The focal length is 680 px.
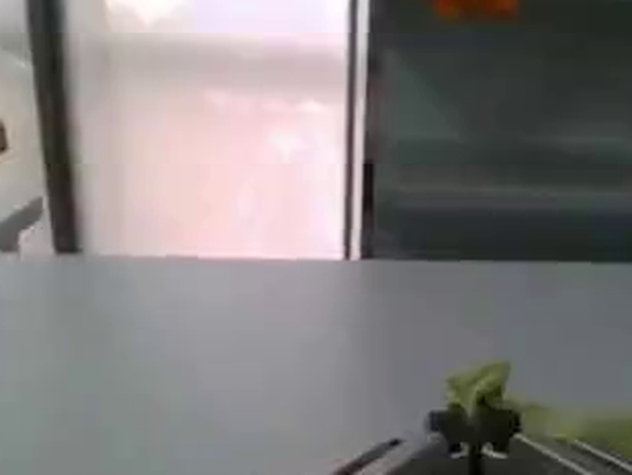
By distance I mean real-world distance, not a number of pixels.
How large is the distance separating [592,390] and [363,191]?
0.68 meters

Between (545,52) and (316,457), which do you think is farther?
(545,52)

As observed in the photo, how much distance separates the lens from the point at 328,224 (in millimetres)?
1741

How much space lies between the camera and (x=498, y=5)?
1010 mm

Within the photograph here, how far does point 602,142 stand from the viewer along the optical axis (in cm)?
145.3

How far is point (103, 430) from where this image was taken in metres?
0.34

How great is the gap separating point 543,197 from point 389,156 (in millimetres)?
340

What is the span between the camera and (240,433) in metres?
0.34

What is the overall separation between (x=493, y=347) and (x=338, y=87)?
1280 mm

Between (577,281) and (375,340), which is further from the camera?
(577,281)

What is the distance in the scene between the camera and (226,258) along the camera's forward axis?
581 mm

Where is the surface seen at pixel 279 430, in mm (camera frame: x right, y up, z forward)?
(-17, -96, 339)

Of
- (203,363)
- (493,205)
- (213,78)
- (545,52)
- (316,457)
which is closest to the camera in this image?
(316,457)

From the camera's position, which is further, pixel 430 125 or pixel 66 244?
pixel 66 244

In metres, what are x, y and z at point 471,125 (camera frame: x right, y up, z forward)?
(0.341, 0.244, 1.448)

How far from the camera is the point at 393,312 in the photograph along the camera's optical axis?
0.48m

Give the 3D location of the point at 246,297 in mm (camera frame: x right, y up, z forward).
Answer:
(-48, -44, 504)

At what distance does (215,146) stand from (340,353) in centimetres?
134.2

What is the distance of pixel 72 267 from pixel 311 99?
3.803 ft

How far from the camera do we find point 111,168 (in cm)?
174.2

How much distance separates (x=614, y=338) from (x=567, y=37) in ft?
3.69

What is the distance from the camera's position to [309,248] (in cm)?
175.9

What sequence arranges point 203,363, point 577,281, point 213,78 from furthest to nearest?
point 213,78 > point 577,281 > point 203,363
